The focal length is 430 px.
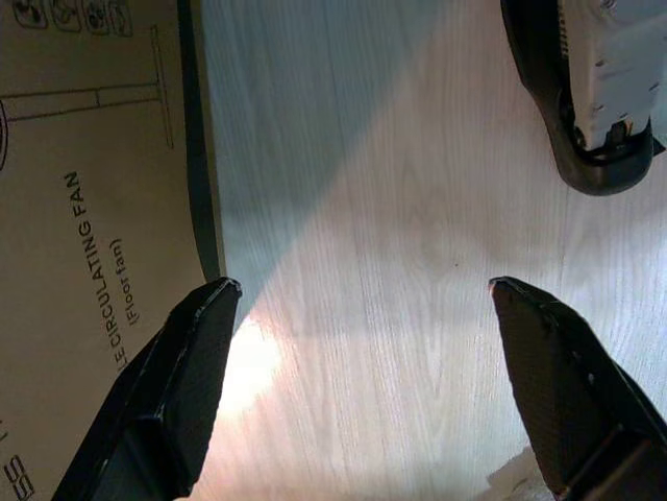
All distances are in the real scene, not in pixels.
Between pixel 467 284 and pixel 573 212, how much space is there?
0.391 feet

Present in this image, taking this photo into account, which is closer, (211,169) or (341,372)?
(211,169)

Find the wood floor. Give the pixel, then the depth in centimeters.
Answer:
(397,210), 40.6 centimeters

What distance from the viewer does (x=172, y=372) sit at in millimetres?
73

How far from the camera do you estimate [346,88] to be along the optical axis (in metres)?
0.359

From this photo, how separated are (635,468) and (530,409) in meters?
0.024

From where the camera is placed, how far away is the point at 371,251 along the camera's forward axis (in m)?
0.430

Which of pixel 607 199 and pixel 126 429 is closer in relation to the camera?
pixel 126 429

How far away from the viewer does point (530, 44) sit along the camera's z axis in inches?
12.25

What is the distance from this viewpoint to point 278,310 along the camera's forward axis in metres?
0.473

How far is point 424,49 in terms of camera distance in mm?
338

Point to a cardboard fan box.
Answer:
(93, 230)

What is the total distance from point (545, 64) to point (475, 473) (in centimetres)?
50.1

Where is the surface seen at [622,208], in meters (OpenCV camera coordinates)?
(0.256, -0.039, 0.377)

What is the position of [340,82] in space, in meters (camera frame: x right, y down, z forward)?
(0.003, -0.142, 0.358)

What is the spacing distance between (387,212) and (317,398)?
0.264 metres

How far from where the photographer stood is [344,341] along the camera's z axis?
0.488m

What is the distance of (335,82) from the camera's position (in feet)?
1.176

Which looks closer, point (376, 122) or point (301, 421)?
point (376, 122)
